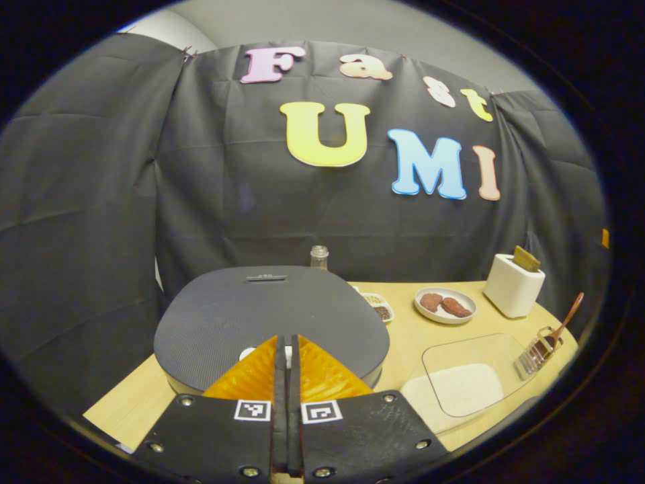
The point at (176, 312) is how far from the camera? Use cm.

15.4 centimetres

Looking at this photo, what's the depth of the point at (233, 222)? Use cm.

75.1 centimetres

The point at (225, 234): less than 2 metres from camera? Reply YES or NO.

YES

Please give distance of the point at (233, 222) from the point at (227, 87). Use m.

0.716 metres

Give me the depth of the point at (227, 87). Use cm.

64.6 centimetres

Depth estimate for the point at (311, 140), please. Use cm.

71.5 centimetres

